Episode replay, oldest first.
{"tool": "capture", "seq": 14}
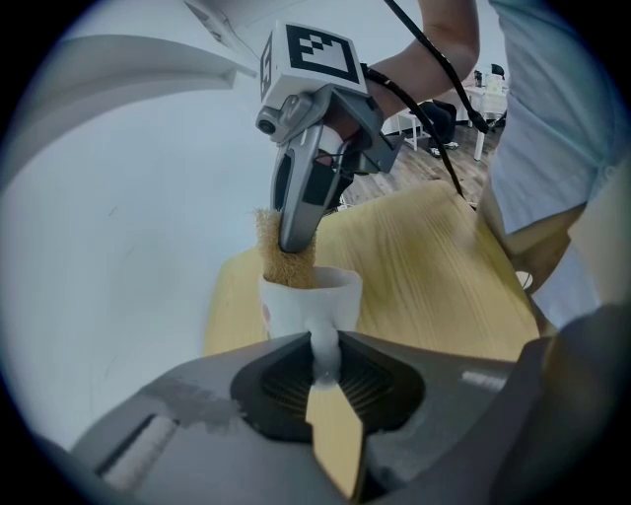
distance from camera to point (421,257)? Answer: 17.0 cm
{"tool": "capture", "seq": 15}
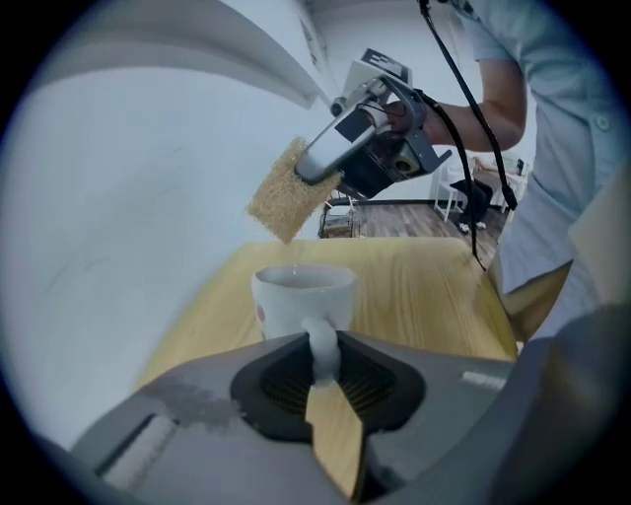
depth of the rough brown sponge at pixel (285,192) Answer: 12.2 cm
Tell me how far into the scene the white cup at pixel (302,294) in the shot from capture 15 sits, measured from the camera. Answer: 11.2 cm
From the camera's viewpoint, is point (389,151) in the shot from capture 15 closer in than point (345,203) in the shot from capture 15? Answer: Yes
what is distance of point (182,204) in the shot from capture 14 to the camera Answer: 33.4 cm
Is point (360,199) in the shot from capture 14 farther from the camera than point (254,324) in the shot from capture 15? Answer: Yes
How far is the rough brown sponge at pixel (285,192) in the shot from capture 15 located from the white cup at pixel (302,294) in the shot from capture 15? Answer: 8.6 cm
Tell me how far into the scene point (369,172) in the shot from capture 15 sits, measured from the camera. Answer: 15.3 cm
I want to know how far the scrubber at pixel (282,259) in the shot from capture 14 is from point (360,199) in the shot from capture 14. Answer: 111.4 cm
